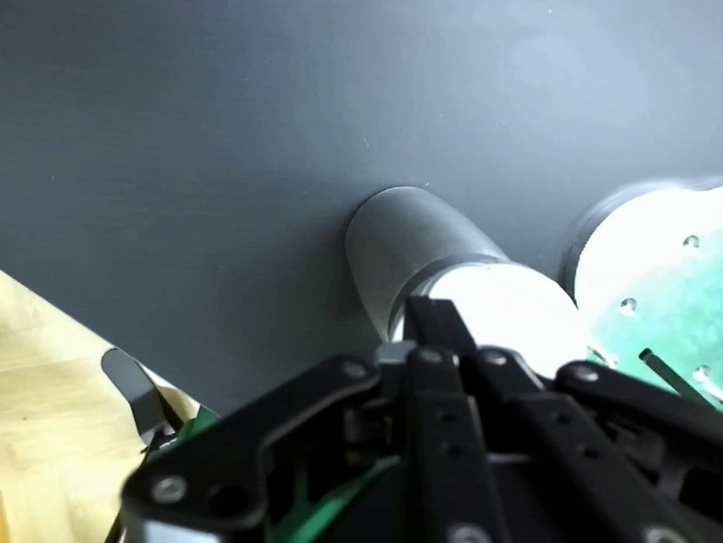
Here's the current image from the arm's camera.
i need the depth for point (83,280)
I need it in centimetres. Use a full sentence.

From the viewpoint of this photo, point (83,280) is 45.8 cm away.

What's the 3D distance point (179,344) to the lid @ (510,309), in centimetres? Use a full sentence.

The actual distance between point (179,344) and the lid @ (510,309) is close to 33.6 cm.

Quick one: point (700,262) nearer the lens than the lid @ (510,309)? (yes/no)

No

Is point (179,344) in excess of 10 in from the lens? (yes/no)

Yes

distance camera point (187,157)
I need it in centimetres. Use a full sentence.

Relative to the camera, point (187,157) sits at a depth of 43.9 cm.

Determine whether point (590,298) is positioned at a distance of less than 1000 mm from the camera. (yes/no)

Yes

